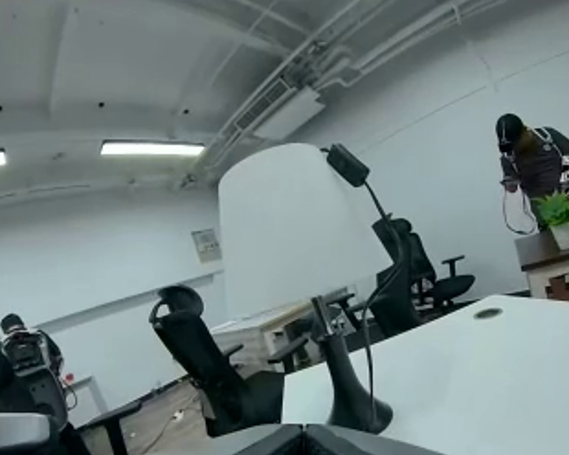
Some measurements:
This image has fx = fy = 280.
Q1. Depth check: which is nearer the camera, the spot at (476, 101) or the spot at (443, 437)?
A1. The spot at (443, 437).

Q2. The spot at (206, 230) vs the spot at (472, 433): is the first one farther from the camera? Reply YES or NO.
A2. YES.

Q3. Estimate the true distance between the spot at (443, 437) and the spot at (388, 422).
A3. Approximately 8 cm.

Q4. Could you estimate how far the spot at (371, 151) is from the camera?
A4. Approximately 342 cm.

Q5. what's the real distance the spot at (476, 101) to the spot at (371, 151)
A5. Approximately 133 cm.

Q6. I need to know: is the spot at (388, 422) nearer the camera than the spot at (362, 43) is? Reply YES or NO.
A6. YES.

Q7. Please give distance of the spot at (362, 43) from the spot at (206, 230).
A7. Approximately 366 cm.

